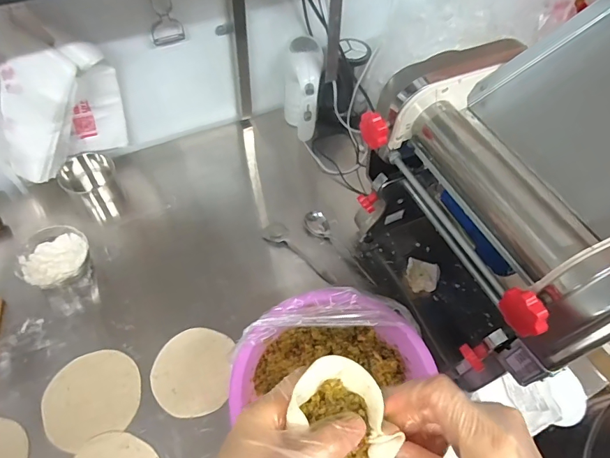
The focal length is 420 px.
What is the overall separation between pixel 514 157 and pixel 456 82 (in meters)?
0.12

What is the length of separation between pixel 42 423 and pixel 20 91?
1.626ft

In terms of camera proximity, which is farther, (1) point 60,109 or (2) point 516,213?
(1) point 60,109

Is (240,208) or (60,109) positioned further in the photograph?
(240,208)

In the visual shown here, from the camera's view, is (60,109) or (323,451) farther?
(60,109)

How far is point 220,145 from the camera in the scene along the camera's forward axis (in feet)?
3.27

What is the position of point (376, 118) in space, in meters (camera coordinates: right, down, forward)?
(0.087, -0.135, 0.516)

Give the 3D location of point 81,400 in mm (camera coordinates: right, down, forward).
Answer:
(-326, 249, 616)

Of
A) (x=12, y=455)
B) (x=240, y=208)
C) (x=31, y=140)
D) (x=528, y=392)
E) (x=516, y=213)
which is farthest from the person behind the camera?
(x=240, y=208)

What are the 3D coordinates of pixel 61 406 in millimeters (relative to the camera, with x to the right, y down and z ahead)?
(-350, 256, 609)

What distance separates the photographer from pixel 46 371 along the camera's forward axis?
2.080ft

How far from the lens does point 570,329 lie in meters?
0.40

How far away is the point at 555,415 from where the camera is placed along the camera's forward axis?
61.0cm

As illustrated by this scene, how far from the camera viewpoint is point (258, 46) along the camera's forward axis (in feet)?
2.82

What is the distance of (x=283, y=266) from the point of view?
110.9 centimetres

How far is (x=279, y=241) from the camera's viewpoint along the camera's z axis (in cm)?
77.5

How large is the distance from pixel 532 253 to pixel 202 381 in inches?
18.98

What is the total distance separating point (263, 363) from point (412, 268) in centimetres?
31.2

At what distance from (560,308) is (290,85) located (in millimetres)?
656

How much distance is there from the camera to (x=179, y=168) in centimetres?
98.5

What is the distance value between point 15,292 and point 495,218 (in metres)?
0.86

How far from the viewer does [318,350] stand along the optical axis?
0.61 m

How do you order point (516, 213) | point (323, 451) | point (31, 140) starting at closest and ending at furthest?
point (323, 451), point (516, 213), point (31, 140)
